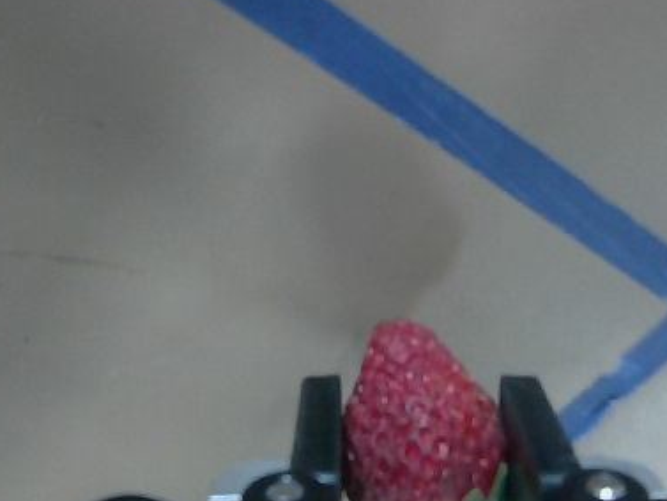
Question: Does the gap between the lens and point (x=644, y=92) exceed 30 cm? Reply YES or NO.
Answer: NO

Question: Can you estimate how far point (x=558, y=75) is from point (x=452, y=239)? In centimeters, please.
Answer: about 3.6 cm

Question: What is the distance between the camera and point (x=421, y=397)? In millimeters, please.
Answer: about 141 mm

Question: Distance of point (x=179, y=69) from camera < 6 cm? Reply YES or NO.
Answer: NO

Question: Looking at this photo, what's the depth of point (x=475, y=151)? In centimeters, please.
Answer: about 14.6 cm

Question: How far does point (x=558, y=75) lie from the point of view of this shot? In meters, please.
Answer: about 0.138 m

